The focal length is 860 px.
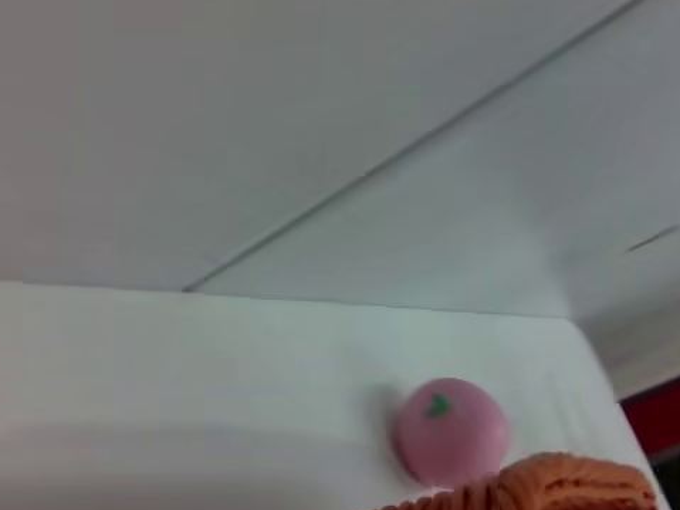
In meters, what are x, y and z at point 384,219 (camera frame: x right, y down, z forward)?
(0.021, -0.017, 0.416)

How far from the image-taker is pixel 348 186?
36.3cm

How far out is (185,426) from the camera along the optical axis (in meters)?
0.39

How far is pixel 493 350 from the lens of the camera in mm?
701

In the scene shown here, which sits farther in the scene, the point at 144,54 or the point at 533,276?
the point at 533,276

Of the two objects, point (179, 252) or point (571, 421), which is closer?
point (179, 252)

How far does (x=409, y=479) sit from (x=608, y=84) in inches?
10.29

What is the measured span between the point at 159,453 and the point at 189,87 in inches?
6.95

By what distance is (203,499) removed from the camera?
1.224 ft

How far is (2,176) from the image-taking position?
27.0 cm

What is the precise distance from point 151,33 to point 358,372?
0.33 m

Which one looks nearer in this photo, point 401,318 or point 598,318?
point 401,318

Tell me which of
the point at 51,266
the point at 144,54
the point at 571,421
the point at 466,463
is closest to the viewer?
the point at 144,54

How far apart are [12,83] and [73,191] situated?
2.77 inches

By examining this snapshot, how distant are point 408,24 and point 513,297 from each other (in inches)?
18.01

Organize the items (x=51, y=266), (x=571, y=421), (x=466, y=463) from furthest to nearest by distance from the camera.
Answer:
(x=571, y=421)
(x=466, y=463)
(x=51, y=266)

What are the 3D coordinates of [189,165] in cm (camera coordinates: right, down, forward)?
(-5.3, -3.2, 30.2)

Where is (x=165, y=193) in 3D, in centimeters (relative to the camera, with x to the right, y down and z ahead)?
(-6.5, -2.3, 31.7)

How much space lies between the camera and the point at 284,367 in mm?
466

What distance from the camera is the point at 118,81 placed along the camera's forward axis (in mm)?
243

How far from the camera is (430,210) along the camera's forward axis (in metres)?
0.43

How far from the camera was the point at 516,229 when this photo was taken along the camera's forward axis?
0.51m

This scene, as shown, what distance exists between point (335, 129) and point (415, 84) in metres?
0.03
